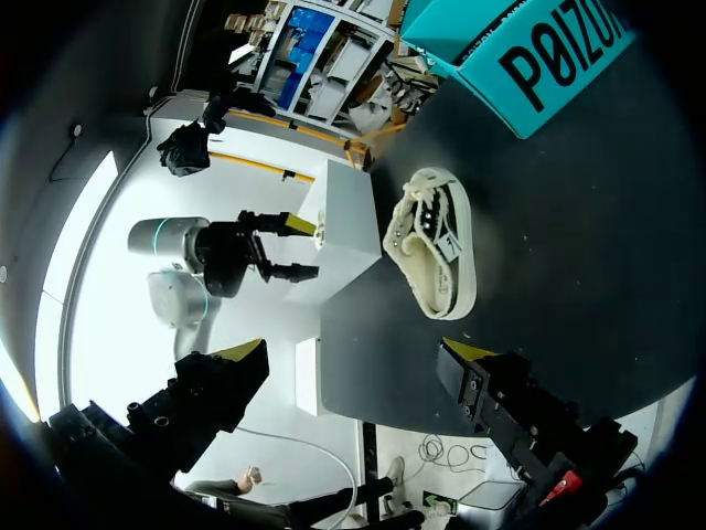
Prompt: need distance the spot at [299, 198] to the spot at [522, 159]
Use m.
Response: Around 2.01 m.

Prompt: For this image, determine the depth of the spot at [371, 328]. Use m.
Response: Around 0.51 m.

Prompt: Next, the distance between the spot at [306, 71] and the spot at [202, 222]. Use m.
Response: Around 2.10 m.

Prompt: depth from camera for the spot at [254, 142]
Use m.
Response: Around 1.94 m.

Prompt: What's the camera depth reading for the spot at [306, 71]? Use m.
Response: Around 1.56 m.

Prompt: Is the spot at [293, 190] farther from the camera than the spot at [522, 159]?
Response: Yes.

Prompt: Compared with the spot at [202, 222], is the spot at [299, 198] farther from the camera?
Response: Yes.

